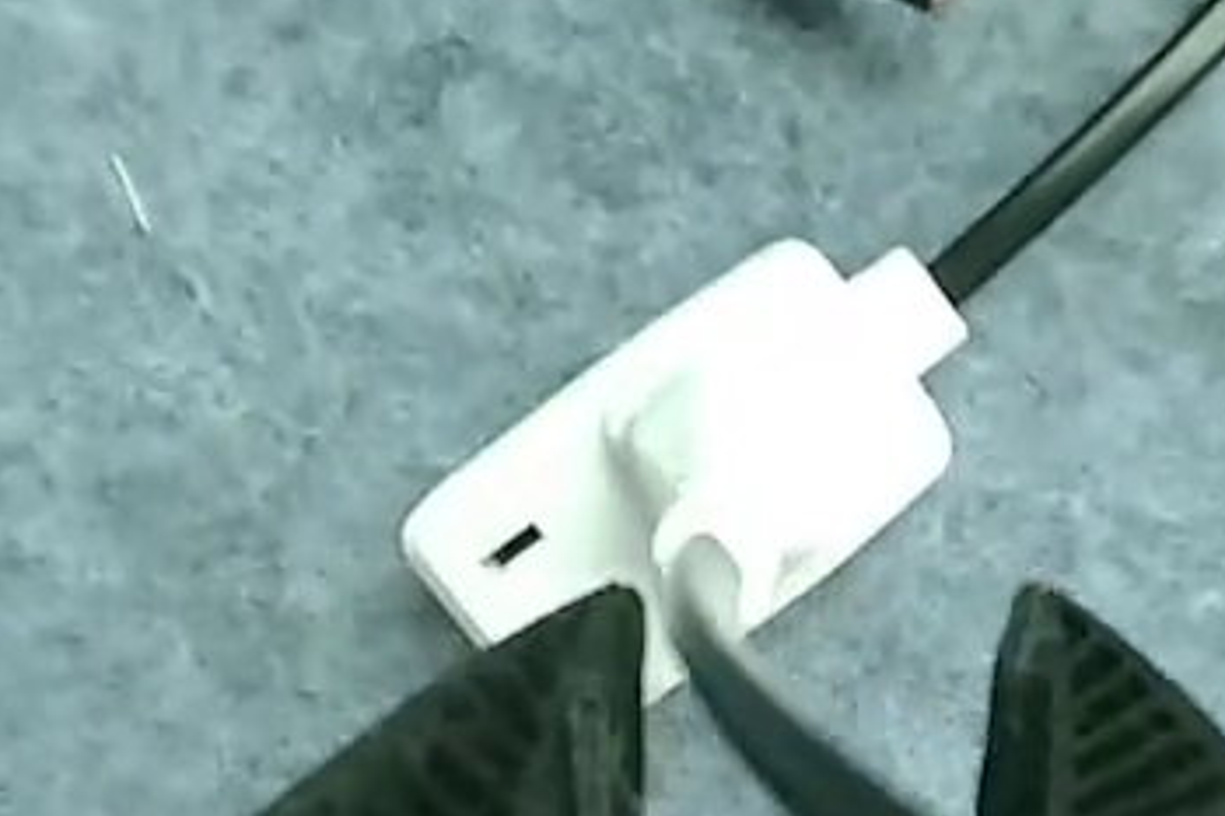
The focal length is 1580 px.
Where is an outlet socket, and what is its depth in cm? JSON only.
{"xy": [530, 537], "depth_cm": 15.3}
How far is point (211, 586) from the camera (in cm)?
17.2
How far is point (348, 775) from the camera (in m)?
0.103
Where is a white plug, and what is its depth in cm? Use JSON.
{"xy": [824, 436], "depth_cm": 14.8}
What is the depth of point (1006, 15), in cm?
16.3
